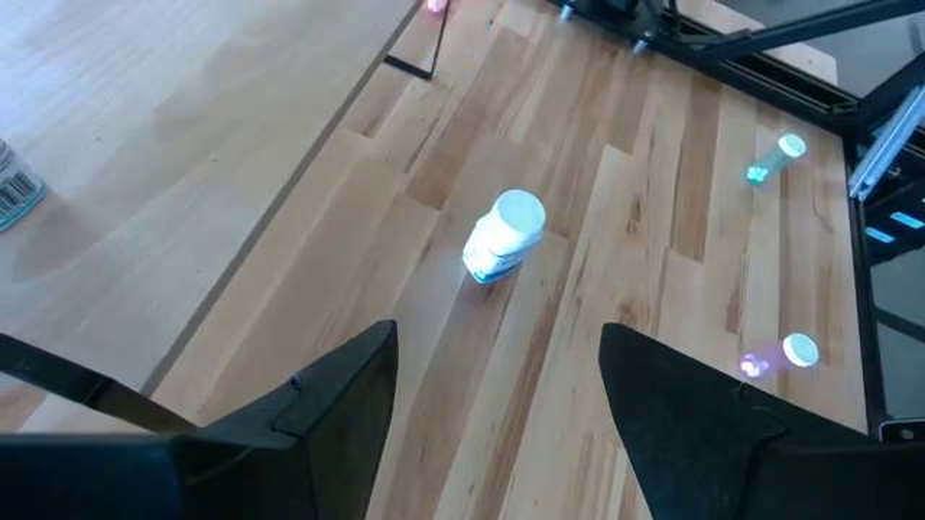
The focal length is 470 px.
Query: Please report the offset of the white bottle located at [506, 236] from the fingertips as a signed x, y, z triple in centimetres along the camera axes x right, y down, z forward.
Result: (2.0, -4.0, 23.6)
